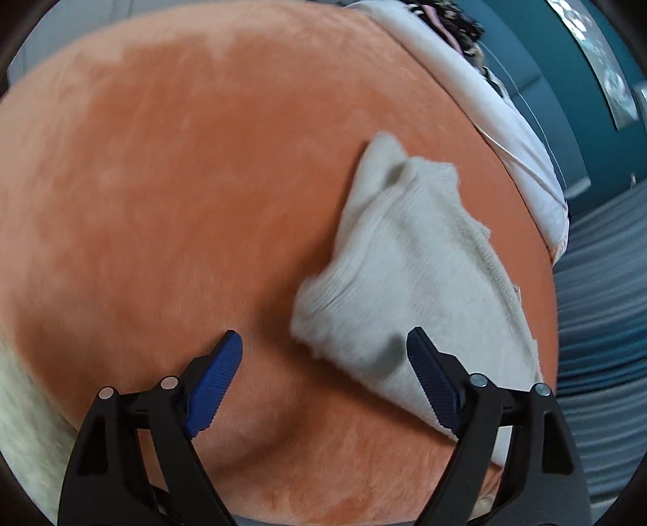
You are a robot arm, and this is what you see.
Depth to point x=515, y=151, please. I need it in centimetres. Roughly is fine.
Around 73 cm
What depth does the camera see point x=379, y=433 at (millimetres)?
Around 136 mm
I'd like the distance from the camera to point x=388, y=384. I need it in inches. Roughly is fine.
Around 5 in
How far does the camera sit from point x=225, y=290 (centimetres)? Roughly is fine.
Around 11 cm
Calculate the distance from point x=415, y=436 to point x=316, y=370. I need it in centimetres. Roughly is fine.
Around 11 cm
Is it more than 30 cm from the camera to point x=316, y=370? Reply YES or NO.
NO
